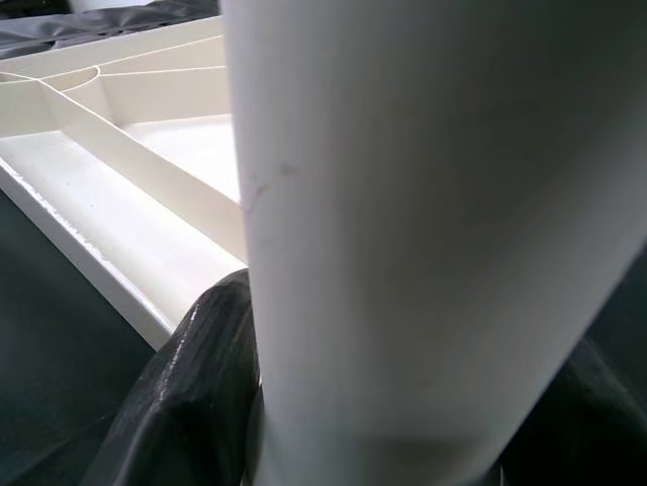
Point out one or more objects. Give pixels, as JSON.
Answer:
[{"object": "leg", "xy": [403, 223]}]

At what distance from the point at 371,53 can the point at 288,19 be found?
0.011 m

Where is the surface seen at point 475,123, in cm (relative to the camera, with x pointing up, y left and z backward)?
(1.2, -1.6, -4.3)

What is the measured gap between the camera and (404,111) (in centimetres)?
4.4

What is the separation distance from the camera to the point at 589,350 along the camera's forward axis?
6.1cm

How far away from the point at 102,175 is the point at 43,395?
0.420ft

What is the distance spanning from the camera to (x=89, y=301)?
13.5 centimetres

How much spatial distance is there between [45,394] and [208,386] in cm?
8.8

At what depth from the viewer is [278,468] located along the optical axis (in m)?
0.064

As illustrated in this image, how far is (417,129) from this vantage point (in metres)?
0.045

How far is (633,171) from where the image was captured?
0.050 meters

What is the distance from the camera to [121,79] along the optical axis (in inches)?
9.78

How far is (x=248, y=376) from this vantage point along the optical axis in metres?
0.064

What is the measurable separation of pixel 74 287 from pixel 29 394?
0.122 feet

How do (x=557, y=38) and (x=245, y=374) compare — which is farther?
(x=245, y=374)

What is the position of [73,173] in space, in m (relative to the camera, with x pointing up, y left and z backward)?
(0.033, 0.130, -0.212)

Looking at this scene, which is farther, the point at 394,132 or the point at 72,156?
the point at 72,156

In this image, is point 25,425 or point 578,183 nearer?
point 578,183
